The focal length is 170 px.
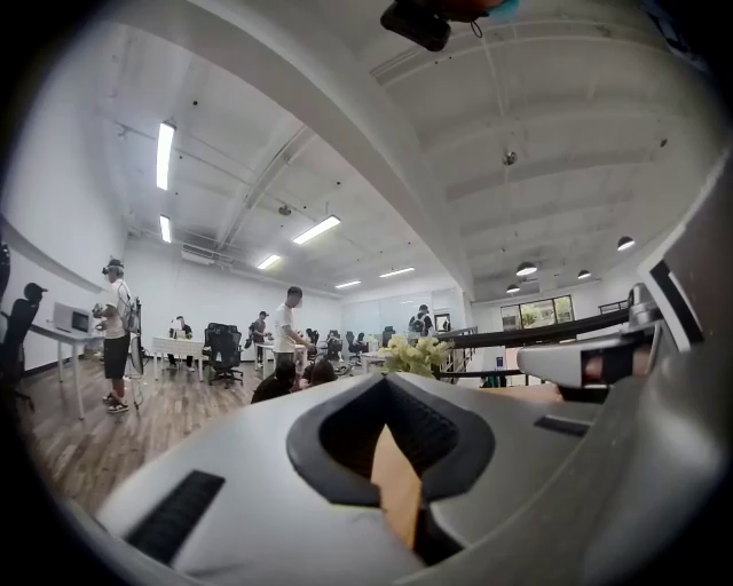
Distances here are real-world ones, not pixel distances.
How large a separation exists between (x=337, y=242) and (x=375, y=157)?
376.9 cm

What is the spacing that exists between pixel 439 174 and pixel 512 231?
3.009 metres

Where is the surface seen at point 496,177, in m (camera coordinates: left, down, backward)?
(-2.158, -2.030, -2.433)

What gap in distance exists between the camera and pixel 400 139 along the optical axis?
1.267 m

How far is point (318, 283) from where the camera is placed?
6318 mm

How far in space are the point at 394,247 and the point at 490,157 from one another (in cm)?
331.6

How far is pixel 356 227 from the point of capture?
3.956 m

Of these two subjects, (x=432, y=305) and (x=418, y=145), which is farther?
(x=432, y=305)

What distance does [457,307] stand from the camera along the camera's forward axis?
4968mm

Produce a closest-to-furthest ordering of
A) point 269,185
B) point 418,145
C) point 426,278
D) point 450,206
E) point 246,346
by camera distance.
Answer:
point 418,145 → point 269,185 → point 450,206 → point 246,346 → point 426,278

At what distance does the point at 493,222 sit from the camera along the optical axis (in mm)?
3640

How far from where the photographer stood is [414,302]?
532.1cm

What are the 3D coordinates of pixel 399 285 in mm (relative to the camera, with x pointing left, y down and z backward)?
(-738, -146, -5701)

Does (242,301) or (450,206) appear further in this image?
(242,301)

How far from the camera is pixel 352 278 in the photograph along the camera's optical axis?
633.1 centimetres

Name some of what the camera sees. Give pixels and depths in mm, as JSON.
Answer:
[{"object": "flowers", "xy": [414, 355], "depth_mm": 488}]

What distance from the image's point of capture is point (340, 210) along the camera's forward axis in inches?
131.07

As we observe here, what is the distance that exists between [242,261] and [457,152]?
5737 millimetres
